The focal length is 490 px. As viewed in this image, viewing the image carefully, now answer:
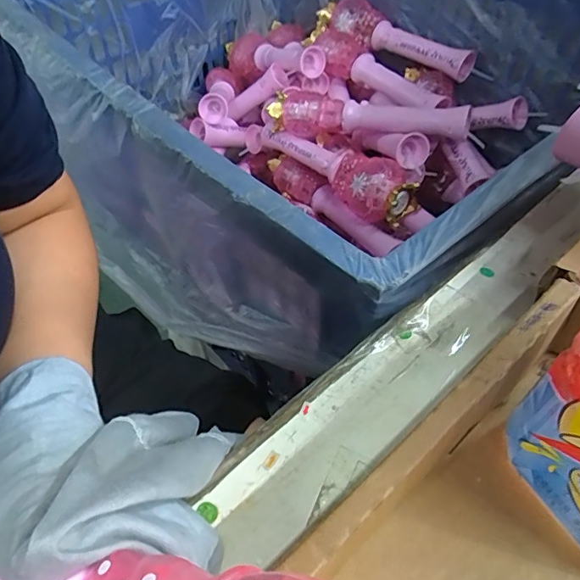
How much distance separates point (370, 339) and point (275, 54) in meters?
0.75

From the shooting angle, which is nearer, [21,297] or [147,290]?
[21,297]

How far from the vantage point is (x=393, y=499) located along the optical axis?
0.25m

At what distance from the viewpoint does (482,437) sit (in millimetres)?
274

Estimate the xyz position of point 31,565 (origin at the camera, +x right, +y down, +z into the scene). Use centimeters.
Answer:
(-7.5, 8.0, 14.1)

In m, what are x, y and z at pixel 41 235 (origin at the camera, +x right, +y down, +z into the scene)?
(-0.165, -0.036, 0.316)

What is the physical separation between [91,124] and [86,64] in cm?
6.6

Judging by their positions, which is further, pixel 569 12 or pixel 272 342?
pixel 569 12

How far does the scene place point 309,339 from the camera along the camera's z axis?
0.43 m

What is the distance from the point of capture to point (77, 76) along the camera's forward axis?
514 millimetres

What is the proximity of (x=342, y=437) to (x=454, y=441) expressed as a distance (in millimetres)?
59

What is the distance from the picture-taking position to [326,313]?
383mm

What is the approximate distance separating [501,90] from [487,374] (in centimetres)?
70.8

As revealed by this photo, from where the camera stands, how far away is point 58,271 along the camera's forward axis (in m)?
0.31

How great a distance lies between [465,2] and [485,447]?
2.365 ft

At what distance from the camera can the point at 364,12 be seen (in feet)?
2.80

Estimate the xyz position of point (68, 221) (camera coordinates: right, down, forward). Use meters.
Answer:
(-0.160, -0.049, 0.343)

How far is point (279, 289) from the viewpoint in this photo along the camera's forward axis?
42.9 centimetres

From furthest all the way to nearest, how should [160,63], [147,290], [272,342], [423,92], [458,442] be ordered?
[160,63]
[423,92]
[147,290]
[272,342]
[458,442]

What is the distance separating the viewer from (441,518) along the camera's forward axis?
0.24 meters

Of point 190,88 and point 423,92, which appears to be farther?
point 190,88

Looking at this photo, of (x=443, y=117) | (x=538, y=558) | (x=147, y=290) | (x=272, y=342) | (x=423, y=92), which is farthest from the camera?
(x=423, y=92)

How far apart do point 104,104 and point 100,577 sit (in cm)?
45.5
